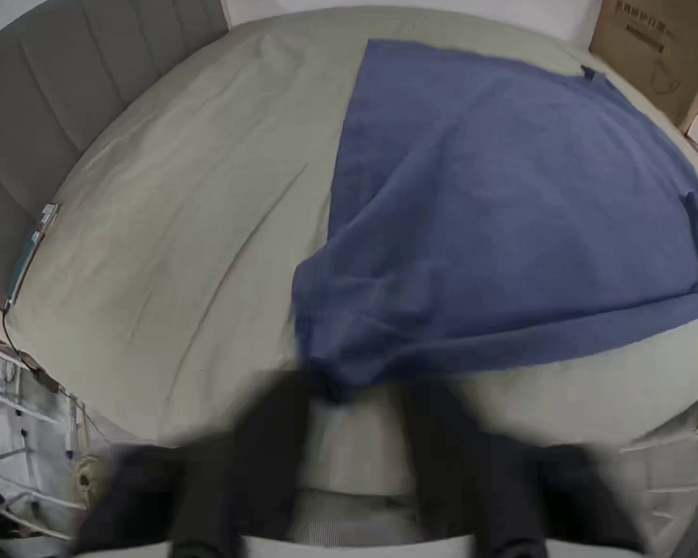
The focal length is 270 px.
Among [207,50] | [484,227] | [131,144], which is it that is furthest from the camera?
[207,50]

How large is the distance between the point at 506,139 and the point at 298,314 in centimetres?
23.1

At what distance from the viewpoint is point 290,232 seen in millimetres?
179

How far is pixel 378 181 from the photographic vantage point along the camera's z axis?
19.0cm

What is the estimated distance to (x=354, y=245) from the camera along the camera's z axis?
0.164 metres

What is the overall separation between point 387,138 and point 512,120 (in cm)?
13.9

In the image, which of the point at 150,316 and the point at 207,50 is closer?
the point at 150,316

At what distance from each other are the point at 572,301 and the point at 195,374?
245 millimetres

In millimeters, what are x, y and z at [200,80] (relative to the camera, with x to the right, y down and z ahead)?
(-278, -353, 352)

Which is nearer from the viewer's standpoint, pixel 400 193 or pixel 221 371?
pixel 221 371

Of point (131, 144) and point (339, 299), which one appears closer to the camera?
point (339, 299)

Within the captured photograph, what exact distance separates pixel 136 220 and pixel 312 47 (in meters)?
0.424

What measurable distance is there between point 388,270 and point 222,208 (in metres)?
0.139

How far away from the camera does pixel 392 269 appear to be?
0.159 m

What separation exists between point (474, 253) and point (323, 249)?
0.096m

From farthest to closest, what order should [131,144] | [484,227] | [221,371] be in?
[131,144], [484,227], [221,371]

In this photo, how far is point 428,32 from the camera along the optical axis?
0.394 metres

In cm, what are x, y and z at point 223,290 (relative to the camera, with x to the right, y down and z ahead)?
(-8.2, 0.9, 16.5)

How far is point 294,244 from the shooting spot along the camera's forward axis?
175 millimetres

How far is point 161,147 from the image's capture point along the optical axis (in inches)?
10.09

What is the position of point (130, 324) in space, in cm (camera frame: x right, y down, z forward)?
(-16.6, 3.9, 16.1)

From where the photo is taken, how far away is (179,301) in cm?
16.5

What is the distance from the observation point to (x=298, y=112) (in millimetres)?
248
